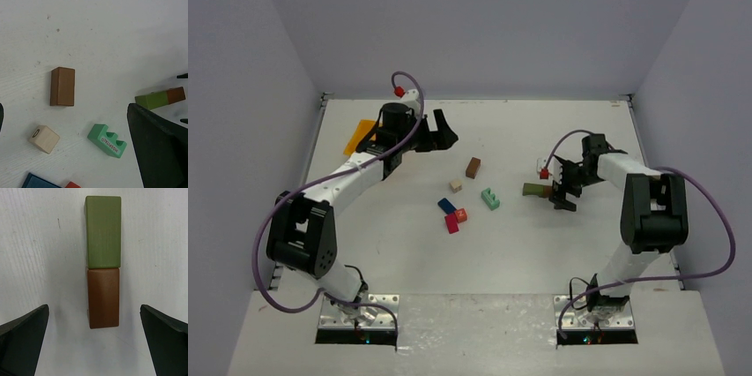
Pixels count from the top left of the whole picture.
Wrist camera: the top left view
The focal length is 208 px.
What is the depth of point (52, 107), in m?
0.340
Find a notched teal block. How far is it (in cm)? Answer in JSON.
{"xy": [107, 140], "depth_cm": 34.6}
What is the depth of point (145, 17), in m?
0.475
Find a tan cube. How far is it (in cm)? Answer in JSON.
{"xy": [44, 139], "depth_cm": 29.9}
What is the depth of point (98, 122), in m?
0.378
